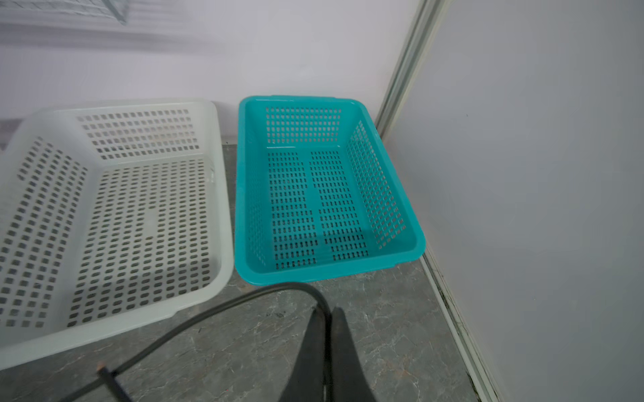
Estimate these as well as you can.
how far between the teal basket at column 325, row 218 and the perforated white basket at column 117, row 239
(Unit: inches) 13.4 in.
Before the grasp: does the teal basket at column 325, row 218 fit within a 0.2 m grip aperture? No.
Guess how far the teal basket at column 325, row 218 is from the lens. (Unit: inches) 17.3 in.
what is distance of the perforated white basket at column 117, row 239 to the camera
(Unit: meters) 0.356 m.
